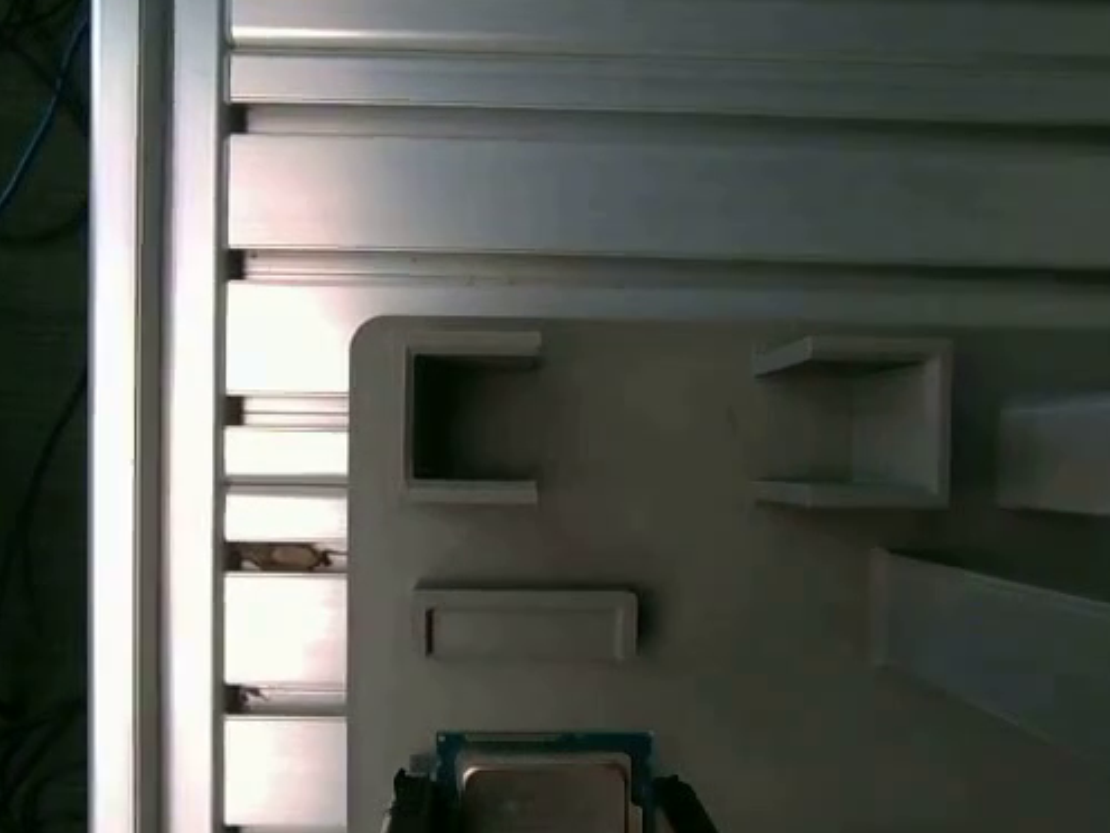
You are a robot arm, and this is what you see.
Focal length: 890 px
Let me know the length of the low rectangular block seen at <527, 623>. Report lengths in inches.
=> About 2.2 in
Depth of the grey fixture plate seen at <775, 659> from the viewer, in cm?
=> About 23.8 cm
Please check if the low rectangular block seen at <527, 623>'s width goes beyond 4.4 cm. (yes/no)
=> No
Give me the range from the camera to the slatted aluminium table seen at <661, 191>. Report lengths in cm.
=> About 24.1 cm
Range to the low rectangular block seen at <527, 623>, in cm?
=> About 22.7 cm
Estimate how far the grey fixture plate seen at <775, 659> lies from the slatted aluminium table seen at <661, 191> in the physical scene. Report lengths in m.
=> About 0.130 m
